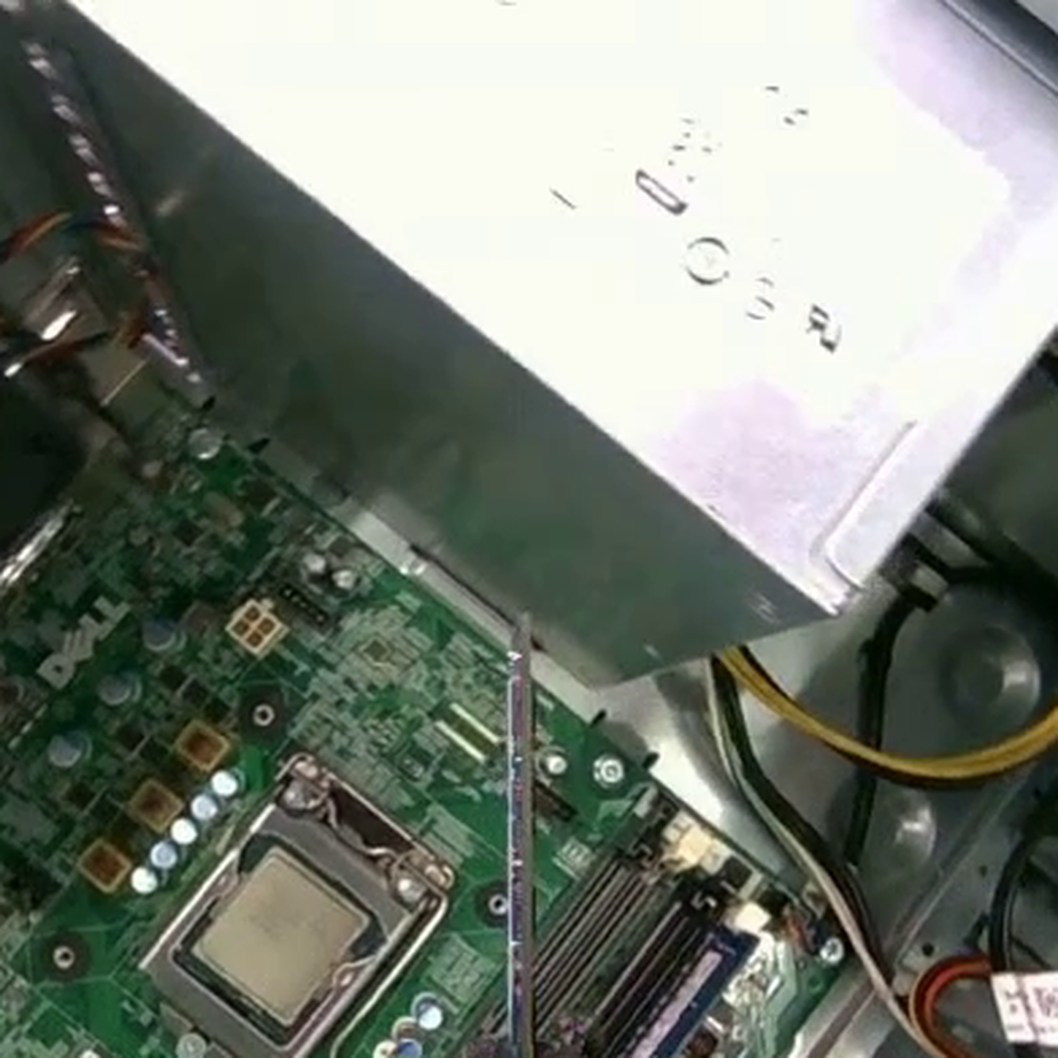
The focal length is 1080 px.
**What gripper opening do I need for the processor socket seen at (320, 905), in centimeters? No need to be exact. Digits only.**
7

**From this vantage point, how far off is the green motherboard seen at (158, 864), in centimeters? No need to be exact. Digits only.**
25

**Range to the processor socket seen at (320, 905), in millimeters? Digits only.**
257

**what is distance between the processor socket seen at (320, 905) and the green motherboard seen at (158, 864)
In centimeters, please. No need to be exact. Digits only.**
4

